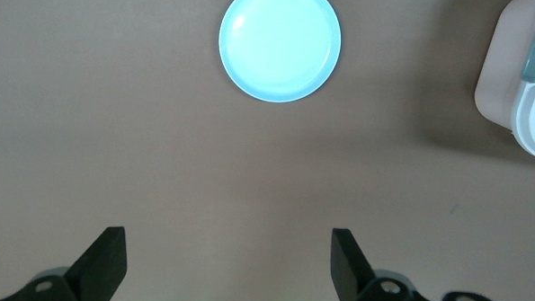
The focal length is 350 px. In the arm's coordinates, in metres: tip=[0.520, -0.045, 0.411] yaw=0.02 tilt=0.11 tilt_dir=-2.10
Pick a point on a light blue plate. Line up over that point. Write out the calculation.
Light blue plate: pixel (280, 33)
Going straight down, the gripper lands at: (258, 108)
Error right in the image ≈ 0.036 m
Error up in the image ≈ 0.119 m
Image right, in the arm's axes = (cos(yaw), sin(yaw)) = (cos(0.02), sin(0.02)) = (1.000, 0.020)
Image up, in the arm's axes = (-sin(yaw), cos(yaw)) = (-0.020, 1.000)
Move = error right × image right + error up × image up = 0.036 × (1.000, 0.020) + 0.119 × (-0.020, 1.000) = (0.034, 0.120) m
Goal = tip + move = (0.520, -0.045) + (0.034, 0.120) = (0.554, 0.075) m
Distance to move = √(0.034² + 0.120²) = 0.125 m
Already lined up (within 0.02 m)? 0.125 ≥ 0.02, so no
